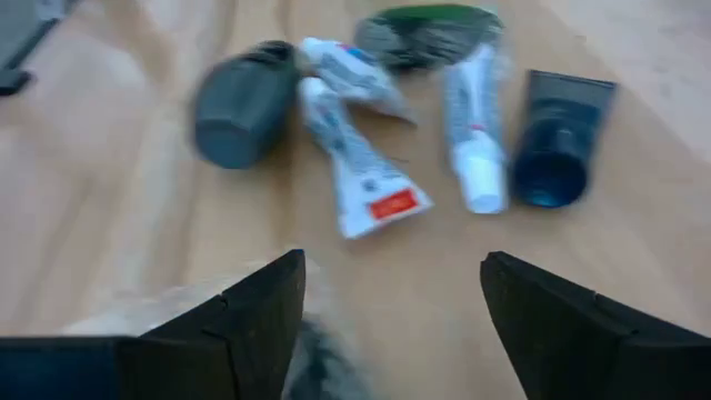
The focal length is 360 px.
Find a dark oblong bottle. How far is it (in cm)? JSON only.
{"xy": [246, 102], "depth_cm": 16.3}
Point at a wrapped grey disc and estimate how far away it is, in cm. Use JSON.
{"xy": [428, 32], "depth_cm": 24.0}
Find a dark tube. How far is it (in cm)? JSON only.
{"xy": [556, 140], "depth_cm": 14.2}
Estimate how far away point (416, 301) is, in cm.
13.5
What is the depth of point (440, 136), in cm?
18.6
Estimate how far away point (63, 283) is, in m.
0.158
